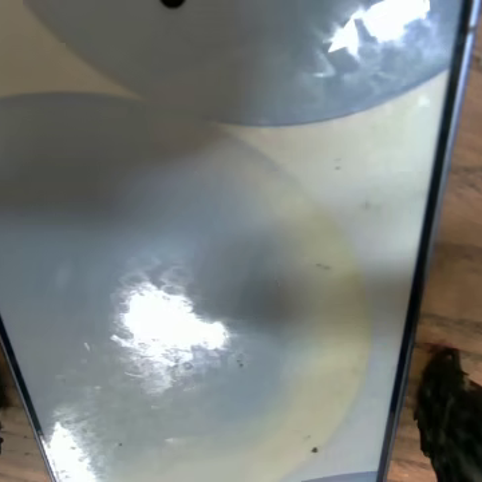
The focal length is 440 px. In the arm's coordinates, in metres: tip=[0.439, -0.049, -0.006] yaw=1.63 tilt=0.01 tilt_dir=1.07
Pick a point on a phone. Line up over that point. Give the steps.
Phone: at (192, 146)
Spot straight below the gripper: (190, 395)
Offset right in the image ≈ -0.001 m
Offset up in the image ≈ 0.054 m
Image right, in the arm's axes = (cos(yaw), sin(yaw)) = (cos(1.63), sin(1.63)) = (-0.059, 0.998)
Image up, in the arm's axes = (-sin(yaw), cos(yaw)) = (-0.998, -0.059)
Move = offset right × image right + offset up × image up = -0.001 × (-0.059, 0.998) + 0.054 × (-0.998, -0.059) = (-0.054, -0.004) m
New position = tip + move = (0.439, -0.049) + (-0.054, -0.004) = (0.385, -0.053) m
Length of the move = √((-0.054)² + (-0.004)²) = 0.054 m
Lined up to begin with (within 0.02 m)? 0.054 ≥ 0.02, so no
